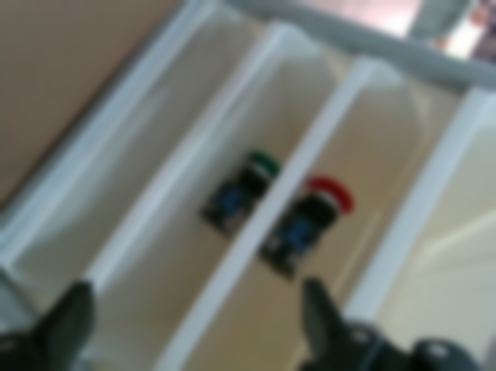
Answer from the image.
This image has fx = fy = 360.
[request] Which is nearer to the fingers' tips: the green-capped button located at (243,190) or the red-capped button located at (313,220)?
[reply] the red-capped button
